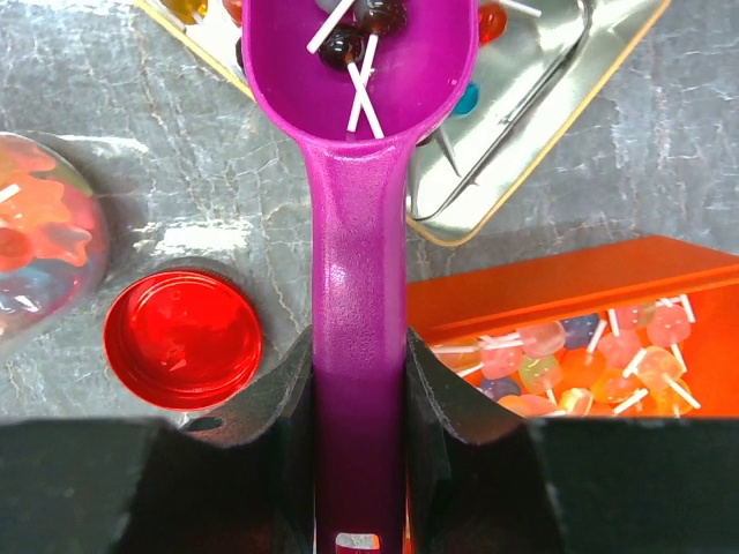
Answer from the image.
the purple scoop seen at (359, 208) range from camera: 10.4 cm
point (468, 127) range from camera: 19.5 cm
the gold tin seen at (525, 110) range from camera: 19.6 cm
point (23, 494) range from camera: 3.1 cm
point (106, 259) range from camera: 17.6 cm
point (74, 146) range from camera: 17.5 cm
